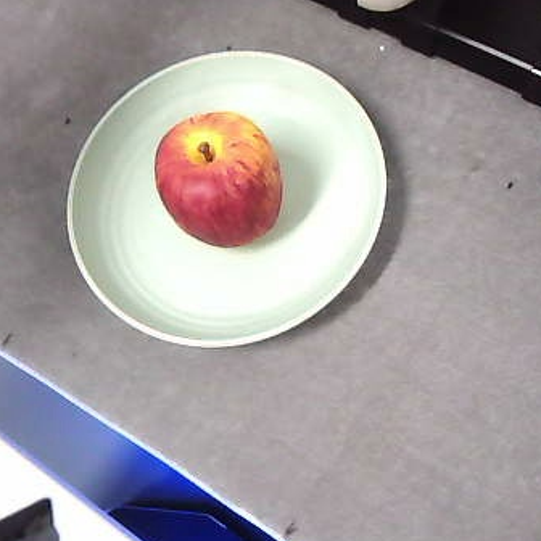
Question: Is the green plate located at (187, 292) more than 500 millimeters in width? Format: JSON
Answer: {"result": false}

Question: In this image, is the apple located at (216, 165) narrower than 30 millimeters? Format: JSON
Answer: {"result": false}

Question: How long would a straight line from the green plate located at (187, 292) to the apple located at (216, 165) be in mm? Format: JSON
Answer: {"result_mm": 85}

